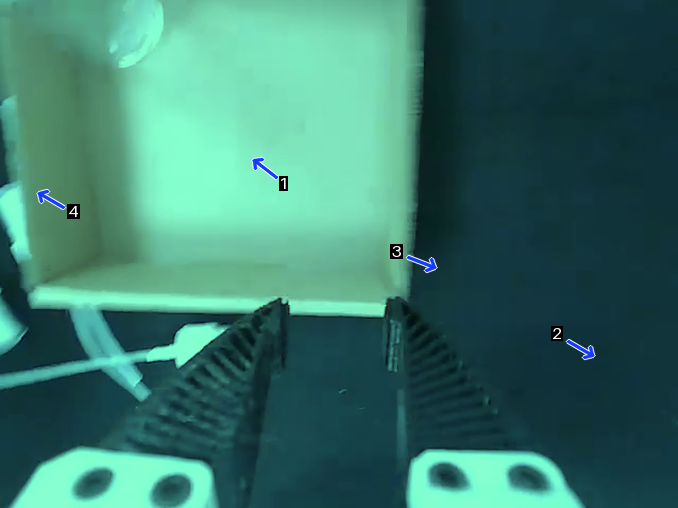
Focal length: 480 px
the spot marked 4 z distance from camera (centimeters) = 20.3
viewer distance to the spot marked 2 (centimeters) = 25.7
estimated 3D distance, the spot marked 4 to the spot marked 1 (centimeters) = 9.2
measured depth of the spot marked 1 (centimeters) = 23.0
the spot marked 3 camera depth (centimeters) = 24.8
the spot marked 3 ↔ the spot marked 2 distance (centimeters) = 9.8
